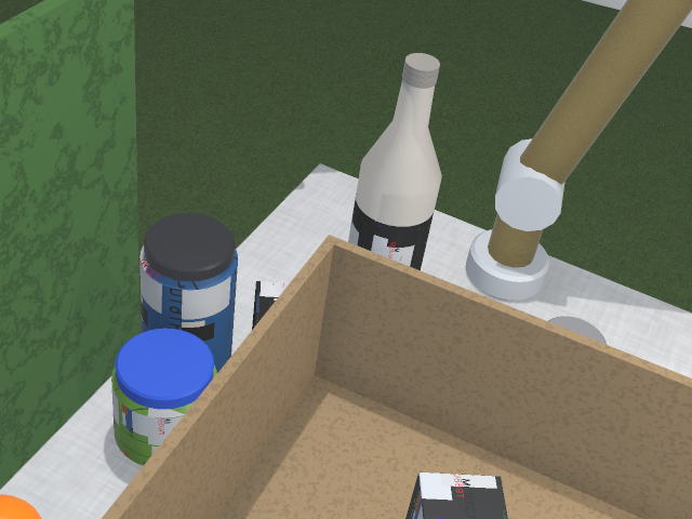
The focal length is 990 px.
The photo places the jar at (190, 280) at a depth of 85.0 cm.
The photo places the bottle at (401, 174) at a depth of 88.9 cm.
The photo places pixel (335, 395) at a depth of 94.9 cm.
The photo places pixel (533, 465) at a depth of 90.6 cm.
The photo places pixel (249, 238) at a depth of 111.1 cm.
The photo places pixel (436, 406) at a depth of 91.6 cm.
